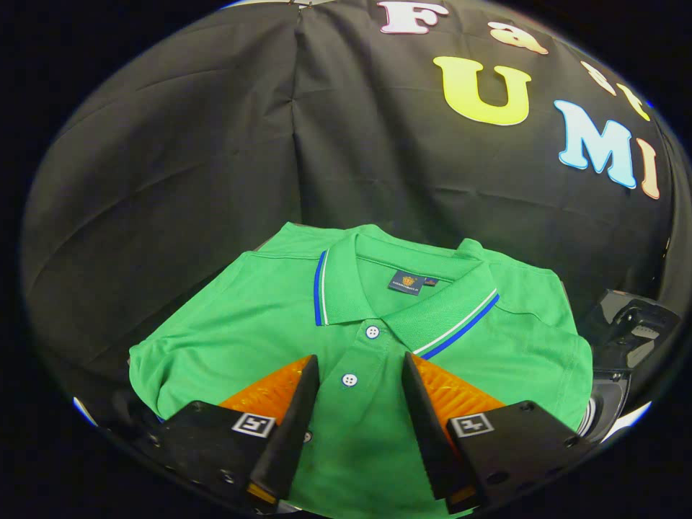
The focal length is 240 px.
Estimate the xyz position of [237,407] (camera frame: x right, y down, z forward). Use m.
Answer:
(-0.049, 0.071, 0.074)

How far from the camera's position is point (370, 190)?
2.545 ft

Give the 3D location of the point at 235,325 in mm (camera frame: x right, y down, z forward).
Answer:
(-92, 60, 173)

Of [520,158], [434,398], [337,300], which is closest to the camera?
[434,398]

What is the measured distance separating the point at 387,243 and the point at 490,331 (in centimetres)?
15.2

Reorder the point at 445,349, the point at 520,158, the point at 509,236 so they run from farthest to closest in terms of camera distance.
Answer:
the point at 509,236 → the point at 520,158 → the point at 445,349

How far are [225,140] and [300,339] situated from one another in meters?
0.639

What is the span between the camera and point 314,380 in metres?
0.119

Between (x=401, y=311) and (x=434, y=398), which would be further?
(x=401, y=311)

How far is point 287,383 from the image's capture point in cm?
10.0

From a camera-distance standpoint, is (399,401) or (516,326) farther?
(516,326)

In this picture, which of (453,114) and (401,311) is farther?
(453,114)

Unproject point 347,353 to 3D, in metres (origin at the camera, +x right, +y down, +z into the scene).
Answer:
(0.000, 0.070, 0.142)

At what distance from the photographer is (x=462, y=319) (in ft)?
0.526

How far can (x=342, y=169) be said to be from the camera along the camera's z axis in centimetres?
73.6

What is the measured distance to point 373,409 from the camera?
0.109 metres

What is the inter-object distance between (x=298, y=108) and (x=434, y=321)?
80.1 cm

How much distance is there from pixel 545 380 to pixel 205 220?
734 mm

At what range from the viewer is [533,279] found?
0.665ft

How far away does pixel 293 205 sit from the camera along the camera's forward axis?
0.782 metres

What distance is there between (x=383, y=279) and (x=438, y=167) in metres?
0.629

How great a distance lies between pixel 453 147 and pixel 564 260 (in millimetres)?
618

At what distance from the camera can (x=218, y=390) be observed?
0.119 meters
